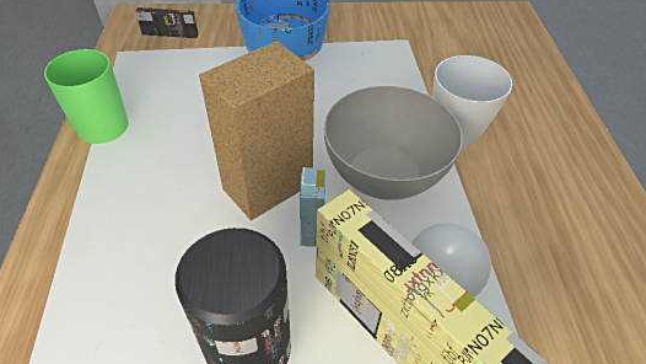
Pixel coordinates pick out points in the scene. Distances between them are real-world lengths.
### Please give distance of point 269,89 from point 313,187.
0.085 meters.

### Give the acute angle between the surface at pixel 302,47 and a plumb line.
9°.

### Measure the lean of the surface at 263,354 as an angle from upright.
0°.

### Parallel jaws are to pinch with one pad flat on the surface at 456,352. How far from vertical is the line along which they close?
90°.

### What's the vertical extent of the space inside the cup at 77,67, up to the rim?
0.076 meters.

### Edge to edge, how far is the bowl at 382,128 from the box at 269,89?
0.011 meters.

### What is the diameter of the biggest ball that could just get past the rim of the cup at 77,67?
0.059 meters.

